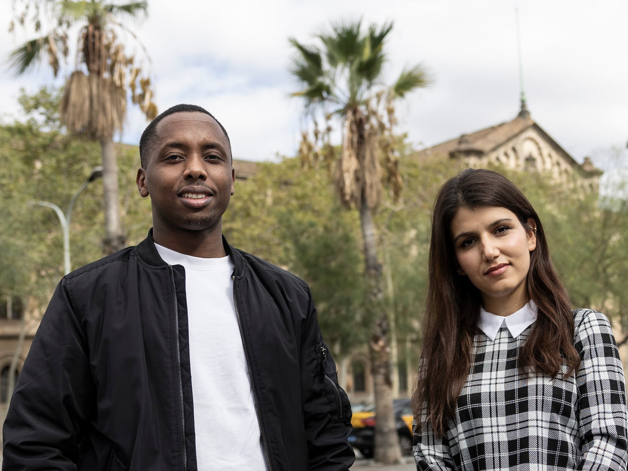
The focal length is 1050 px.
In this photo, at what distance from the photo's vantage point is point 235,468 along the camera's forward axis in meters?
2.08

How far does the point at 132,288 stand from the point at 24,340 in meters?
43.2

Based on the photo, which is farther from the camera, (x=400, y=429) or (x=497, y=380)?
(x=400, y=429)

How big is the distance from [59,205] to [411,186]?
13454mm

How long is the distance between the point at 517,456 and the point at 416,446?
0.87 ft

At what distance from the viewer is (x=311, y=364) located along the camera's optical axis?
2.31 metres

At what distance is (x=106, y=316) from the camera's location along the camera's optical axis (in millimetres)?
2107

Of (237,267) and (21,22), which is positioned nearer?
(237,267)

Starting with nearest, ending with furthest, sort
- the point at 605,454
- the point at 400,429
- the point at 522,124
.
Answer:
the point at 605,454 → the point at 400,429 → the point at 522,124

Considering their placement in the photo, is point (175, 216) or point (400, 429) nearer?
point (175, 216)

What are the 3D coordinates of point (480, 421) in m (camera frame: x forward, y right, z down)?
(2.28, 0.37, 0.41)

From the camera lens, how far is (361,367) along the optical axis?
187 ft

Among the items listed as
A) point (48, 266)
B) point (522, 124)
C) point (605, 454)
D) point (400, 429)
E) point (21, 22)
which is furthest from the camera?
point (522, 124)

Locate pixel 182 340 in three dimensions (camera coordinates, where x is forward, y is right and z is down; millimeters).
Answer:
(2131, -265, 213)

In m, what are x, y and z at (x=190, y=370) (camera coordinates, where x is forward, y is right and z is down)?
(2.11, -0.25, 0.27)

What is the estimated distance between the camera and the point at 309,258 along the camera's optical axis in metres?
23.4

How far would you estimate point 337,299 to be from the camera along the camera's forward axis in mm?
23292

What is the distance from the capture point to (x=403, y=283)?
1387 inches

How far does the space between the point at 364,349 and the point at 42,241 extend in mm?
12074

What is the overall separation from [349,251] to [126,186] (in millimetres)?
16857

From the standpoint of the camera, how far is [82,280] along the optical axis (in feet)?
7.15

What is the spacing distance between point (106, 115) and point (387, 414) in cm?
874

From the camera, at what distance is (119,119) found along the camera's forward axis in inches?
721
